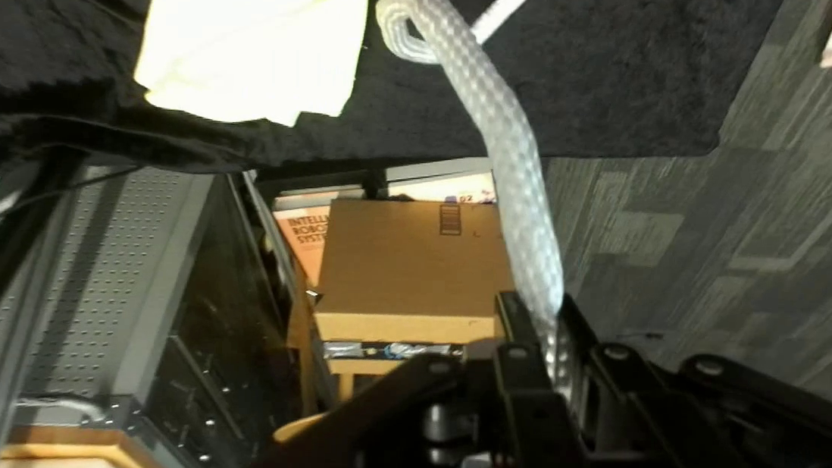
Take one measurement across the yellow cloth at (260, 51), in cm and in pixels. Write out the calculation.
Actual size ≈ 17.1 cm
Edges: (140, 51), (358, 51)
Size in the image = 358 − 140 = 218 px
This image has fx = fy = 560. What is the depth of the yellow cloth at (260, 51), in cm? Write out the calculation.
Depth = focal length × actual size / size in the image = 560 × 17.1 / 218 = 43.9 cm
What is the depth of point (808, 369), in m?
3.179
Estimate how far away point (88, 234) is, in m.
1.299
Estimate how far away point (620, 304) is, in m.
2.705
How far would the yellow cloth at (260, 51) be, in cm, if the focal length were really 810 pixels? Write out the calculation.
Depth = focal length × actual size / size in the image = 810 × 17.1 / 218 = 63.5 cm
